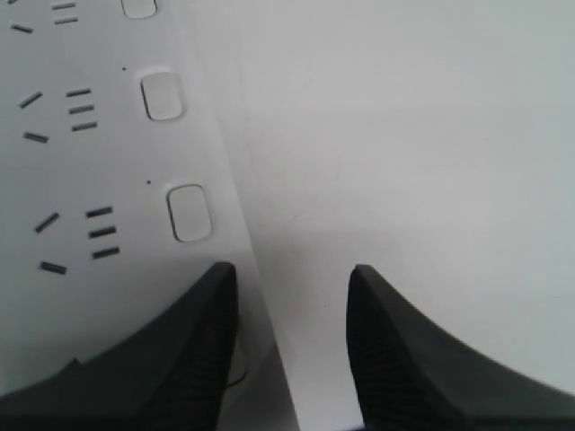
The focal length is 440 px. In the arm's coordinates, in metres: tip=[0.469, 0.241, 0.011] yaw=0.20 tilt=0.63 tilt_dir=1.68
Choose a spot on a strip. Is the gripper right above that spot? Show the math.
Strip: at (50, 220)
Spot straight below the gripper: (284, 319)
Gap right in the image ≈ -0.066 m
Gap up in the image ≈ 0.026 m
Image right, in the arm's axes = (cos(yaw), sin(yaw)) = (cos(0.20), sin(0.20)) = (0.980, 0.199)
Image up, in the arm's axes = (-sin(yaw), cos(yaw)) = (-0.199, 0.980)
Move = gap right × image right + gap up × image up = -0.066 × (0.980, 0.199) + 0.026 × (-0.199, 0.980) = (-0.070, 0.012) m
New position = tip + move = (0.469, 0.241) + (-0.070, 0.012) = (0.399, 0.253) m
Distance to move = √((-0.070)² + 0.012²) = 0.071 m
Lined up (within 0.02 m)? 0.071 ≥ 0.02, so no
